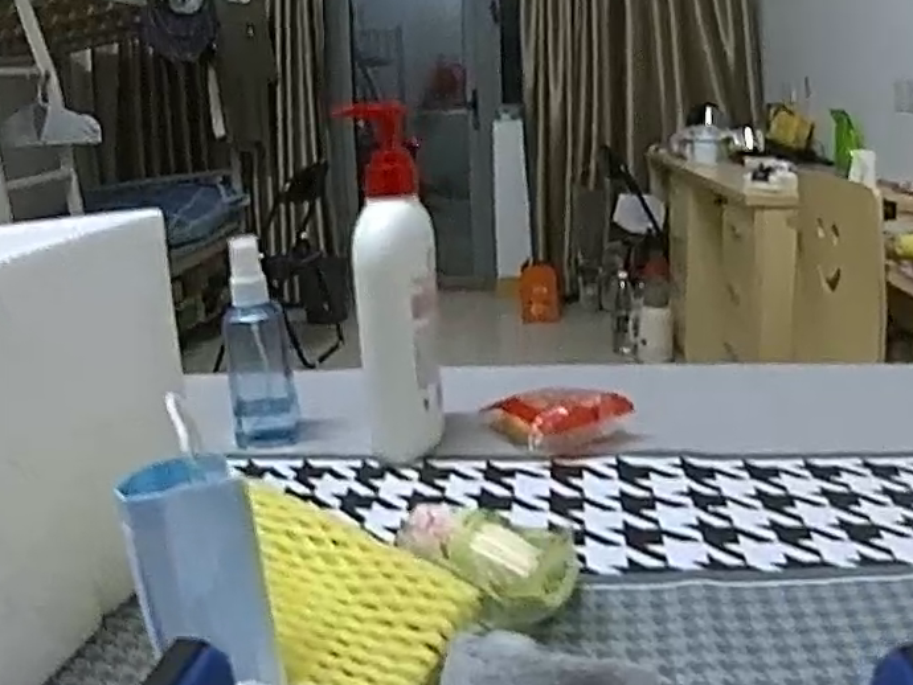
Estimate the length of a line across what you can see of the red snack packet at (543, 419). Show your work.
Actual span ≈ 8.6 cm
Endpoints: (486, 419), (629, 419)
Apparent span = 629 - 486 = 143 px
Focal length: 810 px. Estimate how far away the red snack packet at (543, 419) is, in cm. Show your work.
Depth = focal length * actual span / apparent span = 810 * 8.6 / 143 = 48.7 cm
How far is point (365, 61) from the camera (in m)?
3.659
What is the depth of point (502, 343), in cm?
319.1
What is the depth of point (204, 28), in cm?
262.7
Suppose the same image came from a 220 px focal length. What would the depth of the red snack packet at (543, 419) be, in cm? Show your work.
Depth = focal length * actual span / apparent span = 220 * 8.6 / 143 = 13.2 cm
